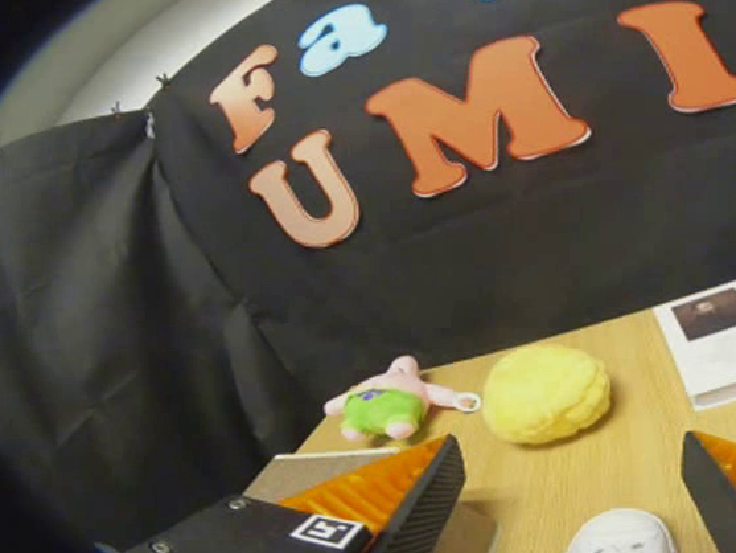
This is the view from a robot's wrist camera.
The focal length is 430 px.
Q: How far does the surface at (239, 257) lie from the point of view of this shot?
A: 122.3 centimeters
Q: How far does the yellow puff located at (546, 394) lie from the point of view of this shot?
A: 40.4 centimeters
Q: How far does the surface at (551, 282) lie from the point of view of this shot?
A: 81.7 centimeters
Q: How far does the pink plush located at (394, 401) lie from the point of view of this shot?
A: 62.6 centimeters
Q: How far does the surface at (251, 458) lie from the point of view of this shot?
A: 115.0 centimeters
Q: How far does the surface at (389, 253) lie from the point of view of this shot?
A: 98.4 centimeters
